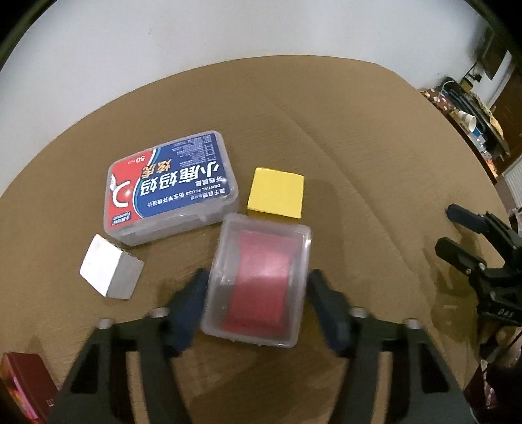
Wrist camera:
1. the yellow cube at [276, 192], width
Roughly 2.7 cm.
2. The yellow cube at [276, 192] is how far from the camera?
Roughly 10.0 cm.
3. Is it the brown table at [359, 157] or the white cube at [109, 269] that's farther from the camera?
The brown table.
